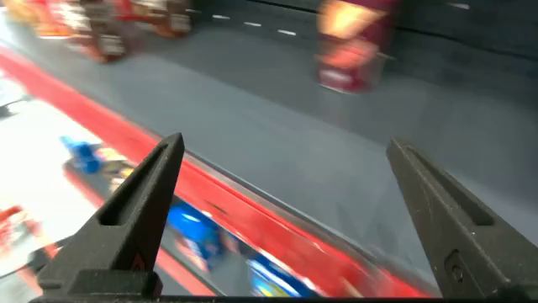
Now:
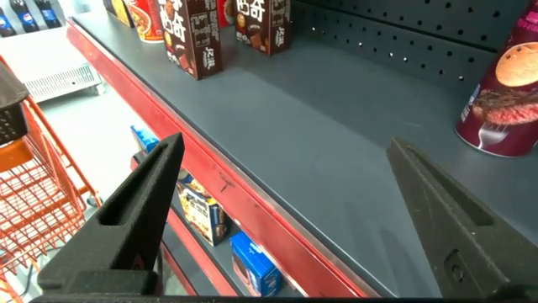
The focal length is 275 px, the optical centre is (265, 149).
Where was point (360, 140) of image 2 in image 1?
[246, 95]
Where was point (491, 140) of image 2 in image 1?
[340, 81]
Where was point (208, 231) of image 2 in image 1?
hidden
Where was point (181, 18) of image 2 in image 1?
[78, 9]
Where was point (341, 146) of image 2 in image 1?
[230, 100]
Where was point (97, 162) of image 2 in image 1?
[24, 183]
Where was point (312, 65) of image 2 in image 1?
[212, 45]
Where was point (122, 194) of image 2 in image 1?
on the gripper
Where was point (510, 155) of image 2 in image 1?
[356, 91]
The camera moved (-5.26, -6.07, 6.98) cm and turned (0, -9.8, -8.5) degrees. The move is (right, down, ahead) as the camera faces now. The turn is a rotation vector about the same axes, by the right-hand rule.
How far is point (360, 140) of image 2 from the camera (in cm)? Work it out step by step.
Match in image 1: (246, 95)
Lens distortion: small
With the camera's turn undone = (246, 95) rotated by (0, 9.8, 8.5) degrees = (301, 96)
Disparity in x = 301 − 360 = -59 px
Pixels from centre = 301 − 265 = 36 px
Depth = (focal length × move right − pixels from centre × move ahead) / disparity = (275 × (-5.26) − 36 × 6.98) / (-59) = (-1446.5 − 251.28) / (-59) = -1697.78 / (-59) = 28.8 cm
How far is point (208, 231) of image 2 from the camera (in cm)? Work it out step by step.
Match in image 1: hidden, so can't triangulate
Estimated depth ≈ 59.2 cm
